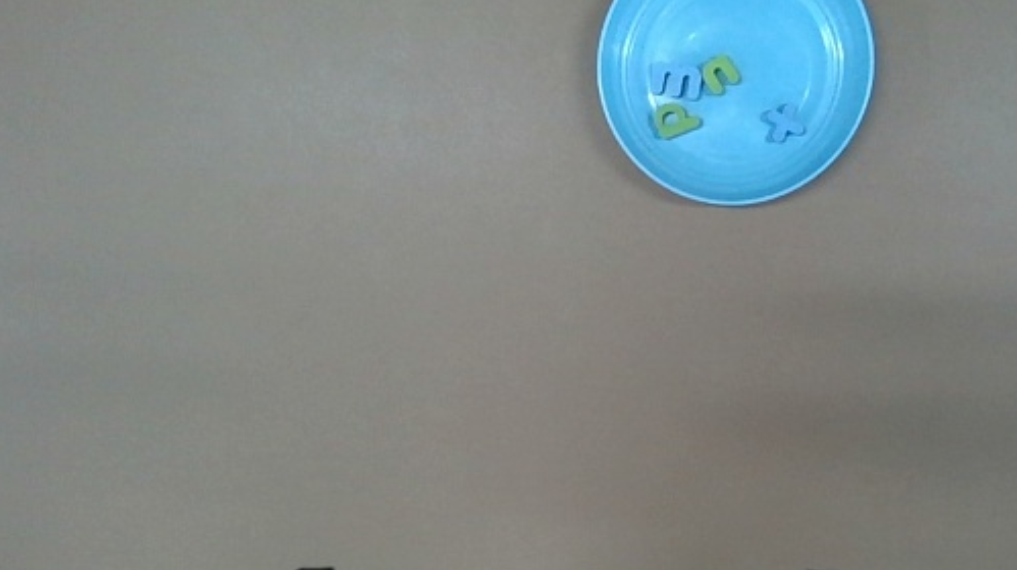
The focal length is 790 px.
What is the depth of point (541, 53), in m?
0.601
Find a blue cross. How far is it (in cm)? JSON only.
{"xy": [783, 117], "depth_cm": 59.3}
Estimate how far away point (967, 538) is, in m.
0.644
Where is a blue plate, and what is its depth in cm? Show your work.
Position in the image: (738, 53)
Endpoints: (598, 64), (873, 64)
Size in the image = 873 - 598 = 275 px
Physical size ≈ 19.9 cm
Depth = focal length × physical size / size in the image = 790 × 19.9 / 275 = 57.2 cm
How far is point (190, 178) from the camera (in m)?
0.631
